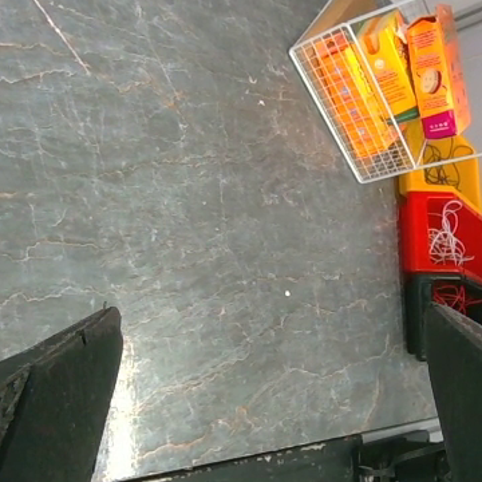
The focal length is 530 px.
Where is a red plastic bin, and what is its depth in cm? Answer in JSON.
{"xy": [421, 209], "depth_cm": 76.2}
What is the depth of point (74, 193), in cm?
36.1
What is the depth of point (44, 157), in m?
0.348
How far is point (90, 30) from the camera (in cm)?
39.4
